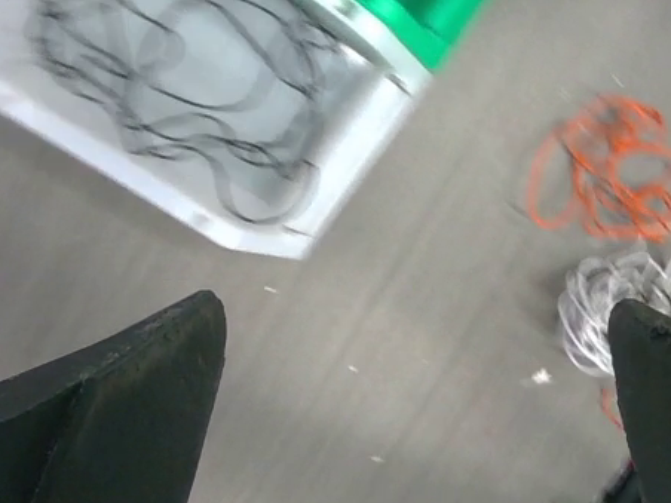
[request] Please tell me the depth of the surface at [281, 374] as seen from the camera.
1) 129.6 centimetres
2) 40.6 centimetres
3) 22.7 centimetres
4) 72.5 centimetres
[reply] 2) 40.6 centimetres
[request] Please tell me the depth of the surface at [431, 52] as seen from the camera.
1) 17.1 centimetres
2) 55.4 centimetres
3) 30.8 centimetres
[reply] 3) 30.8 centimetres
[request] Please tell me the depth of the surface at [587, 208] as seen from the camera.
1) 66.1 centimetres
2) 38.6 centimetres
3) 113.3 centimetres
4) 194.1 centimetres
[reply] 2) 38.6 centimetres
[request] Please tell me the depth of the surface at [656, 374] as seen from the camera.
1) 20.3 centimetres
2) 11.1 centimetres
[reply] 2) 11.1 centimetres
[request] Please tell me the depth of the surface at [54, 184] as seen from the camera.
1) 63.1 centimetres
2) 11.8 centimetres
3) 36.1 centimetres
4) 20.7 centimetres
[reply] 3) 36.1 centimetres
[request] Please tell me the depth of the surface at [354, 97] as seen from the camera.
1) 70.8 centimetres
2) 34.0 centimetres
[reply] 2) 34.0 centimetres
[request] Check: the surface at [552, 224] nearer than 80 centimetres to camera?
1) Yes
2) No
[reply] 1) Yes
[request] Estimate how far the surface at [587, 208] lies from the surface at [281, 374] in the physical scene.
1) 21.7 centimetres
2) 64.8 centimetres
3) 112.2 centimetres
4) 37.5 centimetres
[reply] 1) 21.7 centimetres
